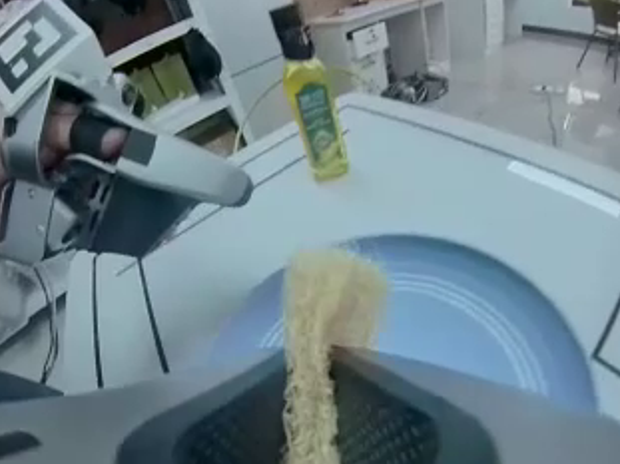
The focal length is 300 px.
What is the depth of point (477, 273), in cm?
21.1
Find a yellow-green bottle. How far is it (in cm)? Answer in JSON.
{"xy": [308, 90], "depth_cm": 30.8}
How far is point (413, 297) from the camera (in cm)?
22.3
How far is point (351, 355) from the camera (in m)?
0.094
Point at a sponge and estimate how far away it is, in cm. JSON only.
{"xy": [335, 291], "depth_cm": 10.2}
